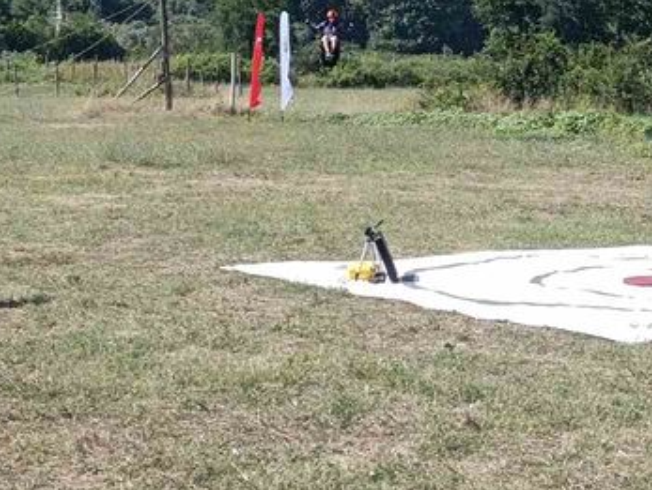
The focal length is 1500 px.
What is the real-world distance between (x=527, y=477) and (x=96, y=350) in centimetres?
313

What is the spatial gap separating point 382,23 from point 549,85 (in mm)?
7750

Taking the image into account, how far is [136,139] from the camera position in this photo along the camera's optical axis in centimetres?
2615

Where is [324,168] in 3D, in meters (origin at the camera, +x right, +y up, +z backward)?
(-0.03, 1.07, -20.83)

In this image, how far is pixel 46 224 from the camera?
46.4ft

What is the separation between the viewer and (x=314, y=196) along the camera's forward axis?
16885 mm

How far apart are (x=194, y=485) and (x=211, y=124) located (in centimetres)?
2573

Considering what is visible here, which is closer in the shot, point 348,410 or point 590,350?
point 348,410

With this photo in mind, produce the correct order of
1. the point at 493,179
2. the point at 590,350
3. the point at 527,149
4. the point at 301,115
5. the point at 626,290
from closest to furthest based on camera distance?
1. the point at 590,350
2. the point at 626,290
3. the point at 493,179
4. the point at 527,149
5. the point at 301,115

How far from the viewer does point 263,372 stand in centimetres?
752

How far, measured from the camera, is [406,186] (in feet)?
59.5

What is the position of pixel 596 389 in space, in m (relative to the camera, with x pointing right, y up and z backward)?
(1.29, -0.69, -7.16)

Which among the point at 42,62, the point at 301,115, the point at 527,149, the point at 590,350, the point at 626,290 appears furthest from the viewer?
the point at 42,62

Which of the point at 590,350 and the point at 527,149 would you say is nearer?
the point at 590,350

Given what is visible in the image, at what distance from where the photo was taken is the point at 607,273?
10.9 meters

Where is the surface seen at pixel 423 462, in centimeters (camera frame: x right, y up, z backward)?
(39, -86, -596)

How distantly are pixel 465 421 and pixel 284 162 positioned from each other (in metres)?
15.2

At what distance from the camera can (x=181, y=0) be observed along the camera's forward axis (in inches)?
1870

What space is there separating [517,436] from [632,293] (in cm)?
387

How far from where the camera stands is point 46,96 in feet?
150

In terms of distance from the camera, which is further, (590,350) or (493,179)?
(493,179)

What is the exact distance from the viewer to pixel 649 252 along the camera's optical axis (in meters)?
12.0

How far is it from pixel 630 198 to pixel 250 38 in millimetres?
22470
